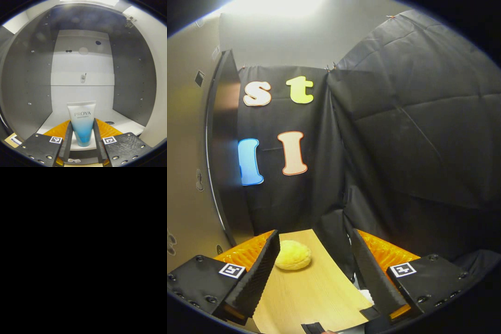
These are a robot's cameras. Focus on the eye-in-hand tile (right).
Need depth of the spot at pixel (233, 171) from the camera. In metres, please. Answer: 0.414 metres.
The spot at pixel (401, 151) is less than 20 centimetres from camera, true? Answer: Nope.
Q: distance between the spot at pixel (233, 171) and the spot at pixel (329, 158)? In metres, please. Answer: 0.547 metres.
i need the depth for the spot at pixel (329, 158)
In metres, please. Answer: 0.859 metres.
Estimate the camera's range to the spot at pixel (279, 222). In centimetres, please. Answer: 74.2 centimetres.
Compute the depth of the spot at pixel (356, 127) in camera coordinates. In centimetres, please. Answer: 68.4 centimetres.
